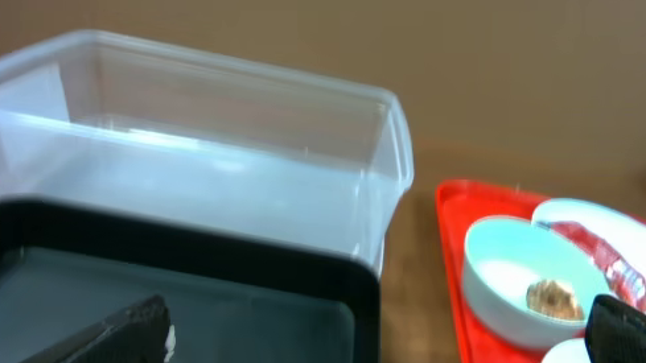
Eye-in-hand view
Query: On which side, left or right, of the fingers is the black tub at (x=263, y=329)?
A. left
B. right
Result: A. left
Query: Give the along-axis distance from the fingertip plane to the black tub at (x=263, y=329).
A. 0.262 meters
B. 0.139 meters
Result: B. 0.139 meters
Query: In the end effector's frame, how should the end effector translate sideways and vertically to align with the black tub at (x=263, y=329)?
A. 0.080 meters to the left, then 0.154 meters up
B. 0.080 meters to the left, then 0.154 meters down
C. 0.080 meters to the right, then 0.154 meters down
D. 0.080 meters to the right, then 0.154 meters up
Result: B. 0.080 meters to the left, then 0.154 meters down
